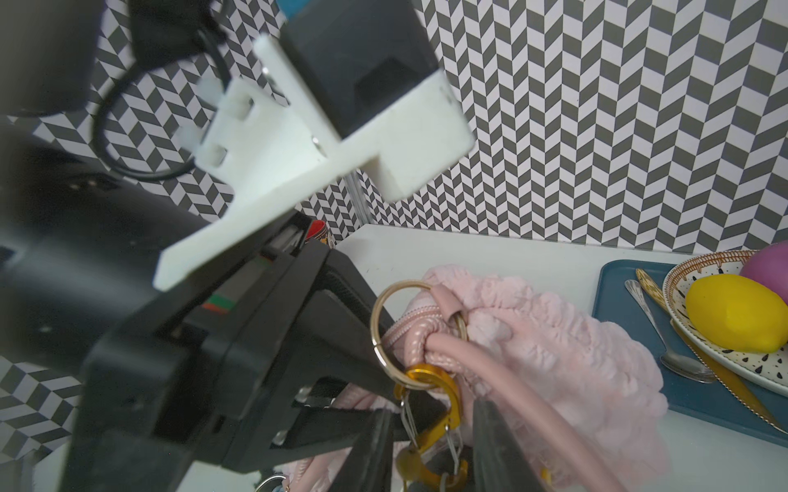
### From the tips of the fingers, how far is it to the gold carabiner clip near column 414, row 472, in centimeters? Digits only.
1.7

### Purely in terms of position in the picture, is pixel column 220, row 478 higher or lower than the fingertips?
lower

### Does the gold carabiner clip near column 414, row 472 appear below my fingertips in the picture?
yes

